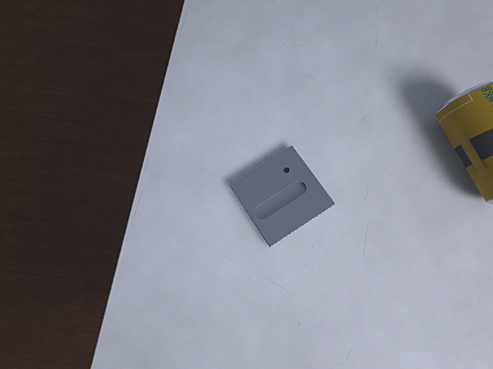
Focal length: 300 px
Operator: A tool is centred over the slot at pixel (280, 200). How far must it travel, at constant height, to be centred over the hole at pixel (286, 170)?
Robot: about 0.038 metres
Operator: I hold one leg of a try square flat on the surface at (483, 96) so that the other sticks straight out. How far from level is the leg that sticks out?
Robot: about 75°
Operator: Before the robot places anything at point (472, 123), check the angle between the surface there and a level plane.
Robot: about 51°
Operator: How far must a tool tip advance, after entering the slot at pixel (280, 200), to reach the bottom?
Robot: about 0.006 metres
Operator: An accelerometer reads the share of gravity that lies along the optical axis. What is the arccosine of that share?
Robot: about 15°
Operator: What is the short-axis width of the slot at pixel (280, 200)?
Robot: about 0.018 metres
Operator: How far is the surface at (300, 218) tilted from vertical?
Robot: about 90°
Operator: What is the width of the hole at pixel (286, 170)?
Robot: about 0.007 metres
